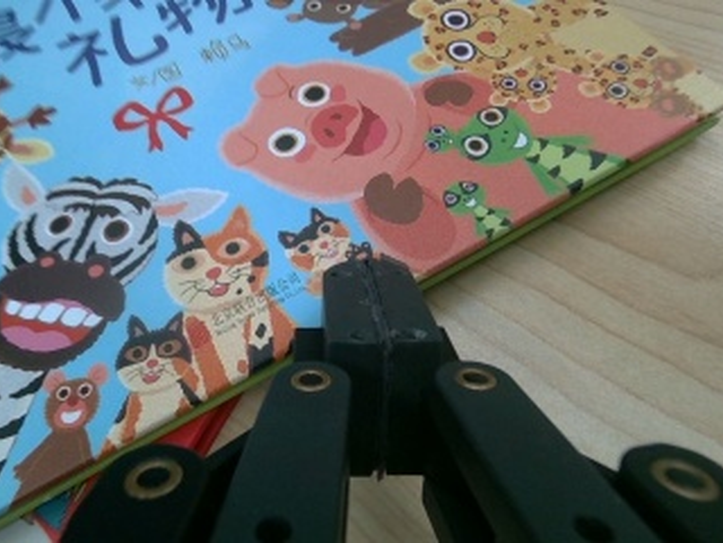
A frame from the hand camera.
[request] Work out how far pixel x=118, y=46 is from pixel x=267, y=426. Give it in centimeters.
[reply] About 17.0 cm.
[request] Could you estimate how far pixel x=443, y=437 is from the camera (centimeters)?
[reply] I'd say 6.8 cm.
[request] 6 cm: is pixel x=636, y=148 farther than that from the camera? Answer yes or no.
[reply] Yes.
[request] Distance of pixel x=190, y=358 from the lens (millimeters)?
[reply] Around 92 mm.
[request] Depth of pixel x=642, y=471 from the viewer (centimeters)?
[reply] Depth: 5.8 cm.
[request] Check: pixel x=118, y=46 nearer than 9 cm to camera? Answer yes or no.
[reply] No.
